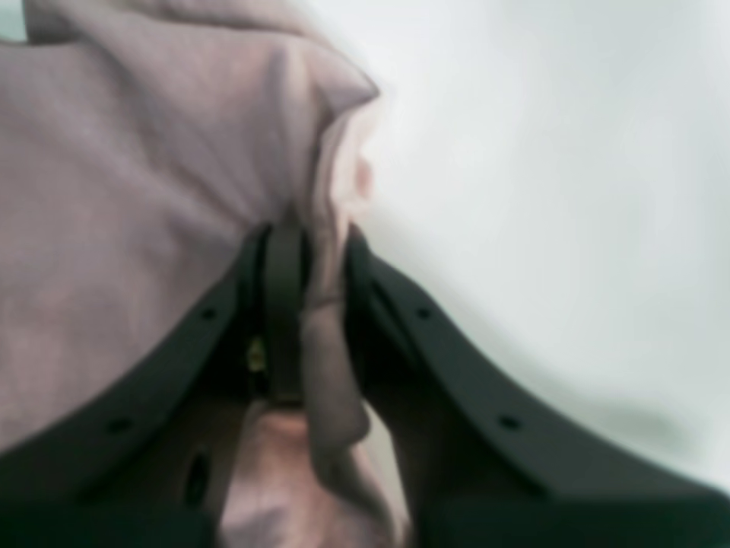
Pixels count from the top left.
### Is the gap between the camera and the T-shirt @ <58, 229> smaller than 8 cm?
No.

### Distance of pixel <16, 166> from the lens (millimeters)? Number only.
127

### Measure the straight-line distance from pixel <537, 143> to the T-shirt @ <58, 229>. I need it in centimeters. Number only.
14.6

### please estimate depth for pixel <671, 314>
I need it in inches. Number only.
3.8

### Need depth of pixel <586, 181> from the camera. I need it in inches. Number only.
4.0

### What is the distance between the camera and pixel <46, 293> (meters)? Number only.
0.131

